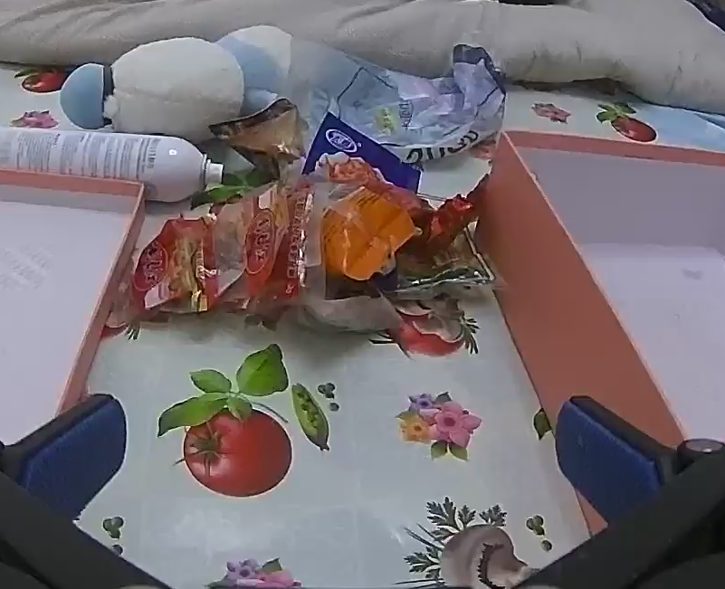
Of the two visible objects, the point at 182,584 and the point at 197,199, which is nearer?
the point at 182,584

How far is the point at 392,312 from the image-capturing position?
1.700 feet

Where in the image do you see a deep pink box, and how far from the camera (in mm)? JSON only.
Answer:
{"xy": [707, 272], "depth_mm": 650}

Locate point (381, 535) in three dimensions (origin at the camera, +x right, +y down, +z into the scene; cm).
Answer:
(1.2, 14.5, 39.2)

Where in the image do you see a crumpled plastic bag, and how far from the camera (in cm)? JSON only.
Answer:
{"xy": [434, 113], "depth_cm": 74.2}

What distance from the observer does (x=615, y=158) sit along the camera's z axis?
598 mm

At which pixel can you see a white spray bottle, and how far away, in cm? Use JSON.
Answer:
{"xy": [99, 157], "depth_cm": 55.8}

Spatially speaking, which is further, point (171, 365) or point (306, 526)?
point (171, 365)

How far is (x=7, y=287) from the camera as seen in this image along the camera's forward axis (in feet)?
1.592

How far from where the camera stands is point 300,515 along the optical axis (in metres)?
0.393

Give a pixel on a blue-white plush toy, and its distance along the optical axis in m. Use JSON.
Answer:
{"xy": [174, 82], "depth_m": 0.582}

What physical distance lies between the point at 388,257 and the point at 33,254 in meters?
0.292

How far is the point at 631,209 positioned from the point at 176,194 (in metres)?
0.438

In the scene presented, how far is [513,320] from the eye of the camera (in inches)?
21.23

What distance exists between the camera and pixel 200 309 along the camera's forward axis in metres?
0.475

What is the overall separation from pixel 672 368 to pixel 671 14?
0.878 m

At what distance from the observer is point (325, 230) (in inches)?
19.35

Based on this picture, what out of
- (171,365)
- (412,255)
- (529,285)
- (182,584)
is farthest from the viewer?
(412,255)

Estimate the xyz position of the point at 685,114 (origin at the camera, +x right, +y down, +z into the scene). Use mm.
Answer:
(503, -270, 939)

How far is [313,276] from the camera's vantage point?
1.549 feet

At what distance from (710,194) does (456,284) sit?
312 mm
